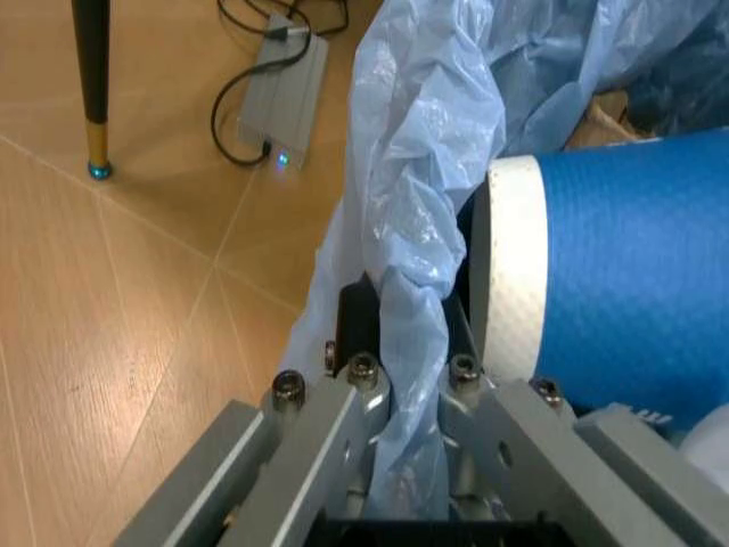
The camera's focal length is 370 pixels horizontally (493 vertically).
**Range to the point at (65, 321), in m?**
About 0.533 meters

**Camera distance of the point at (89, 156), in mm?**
About 610 millimeters

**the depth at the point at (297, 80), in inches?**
About 30.6 inches

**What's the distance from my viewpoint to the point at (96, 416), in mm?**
About 515 millimeters

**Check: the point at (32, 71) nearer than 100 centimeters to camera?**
Yes

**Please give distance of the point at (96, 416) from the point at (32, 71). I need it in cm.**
About 45.3 centimeters

